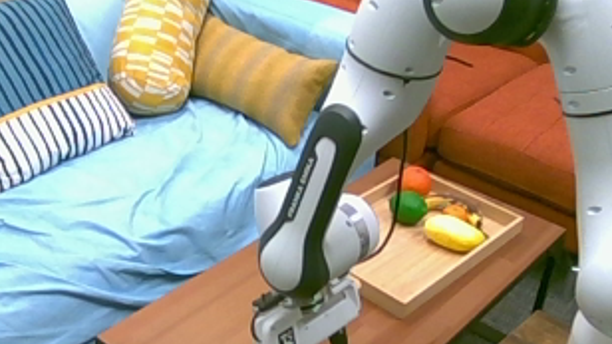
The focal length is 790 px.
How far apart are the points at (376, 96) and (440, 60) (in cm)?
7.8
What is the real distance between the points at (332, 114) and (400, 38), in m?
0.11
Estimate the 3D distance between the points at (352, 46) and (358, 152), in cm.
11.7
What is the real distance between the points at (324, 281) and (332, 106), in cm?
21.2
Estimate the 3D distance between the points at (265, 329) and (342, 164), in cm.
29.5
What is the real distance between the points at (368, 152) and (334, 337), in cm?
38.1
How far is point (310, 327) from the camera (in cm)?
113.9
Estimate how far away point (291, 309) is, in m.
1.11
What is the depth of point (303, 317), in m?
1.13
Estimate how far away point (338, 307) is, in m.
1.18
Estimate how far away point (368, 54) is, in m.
0.86
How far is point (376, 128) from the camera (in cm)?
88.2
